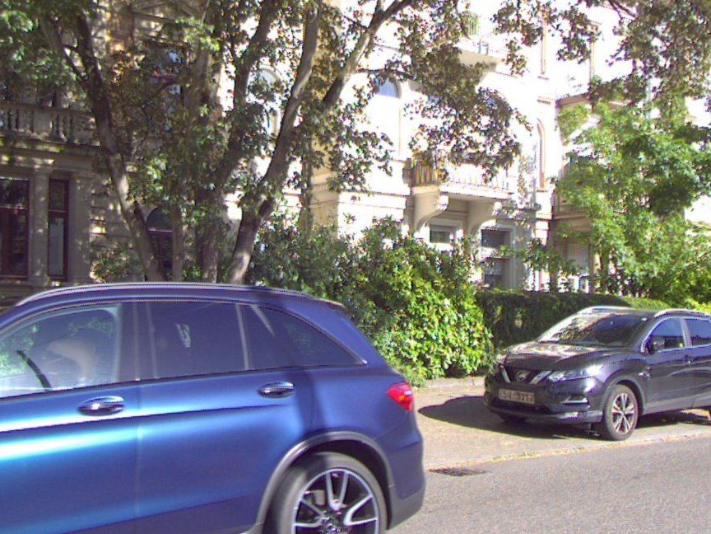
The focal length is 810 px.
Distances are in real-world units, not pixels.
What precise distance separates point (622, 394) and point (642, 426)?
2.66 feet

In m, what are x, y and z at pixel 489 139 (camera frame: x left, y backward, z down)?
(-2.19, -14.30, -2.06)

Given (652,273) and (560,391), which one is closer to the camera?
(560,391)

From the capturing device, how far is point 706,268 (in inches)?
850

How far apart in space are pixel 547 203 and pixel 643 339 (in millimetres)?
18938

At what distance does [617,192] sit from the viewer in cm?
2455

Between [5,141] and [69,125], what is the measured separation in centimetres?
187

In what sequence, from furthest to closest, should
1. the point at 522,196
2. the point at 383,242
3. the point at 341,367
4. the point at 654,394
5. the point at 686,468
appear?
1. the point at 522,196
2. the point at 383,242
3. the point at 654,394
4. the point at 686,468
5. the point at 341,367

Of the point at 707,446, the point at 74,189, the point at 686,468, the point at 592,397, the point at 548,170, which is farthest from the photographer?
the point at 548,170

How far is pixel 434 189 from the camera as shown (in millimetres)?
22888

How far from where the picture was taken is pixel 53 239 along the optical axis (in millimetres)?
18264

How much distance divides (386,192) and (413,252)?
751cm

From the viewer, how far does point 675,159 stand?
1389 cm

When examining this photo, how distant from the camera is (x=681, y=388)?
11712mm

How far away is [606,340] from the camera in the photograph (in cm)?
1110

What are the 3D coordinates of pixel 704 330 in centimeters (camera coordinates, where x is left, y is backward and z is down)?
(-499, -1268, 90)

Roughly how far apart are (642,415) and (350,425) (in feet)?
29.5

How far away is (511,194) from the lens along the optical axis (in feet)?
86.4

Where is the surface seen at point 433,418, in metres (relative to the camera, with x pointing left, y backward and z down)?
(-0.45, -5.01, 0.88)

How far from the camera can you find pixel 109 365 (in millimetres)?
4941

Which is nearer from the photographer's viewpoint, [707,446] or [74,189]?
[707,446]

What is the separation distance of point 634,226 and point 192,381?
21.0 metres

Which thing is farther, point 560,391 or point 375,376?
point 560,391
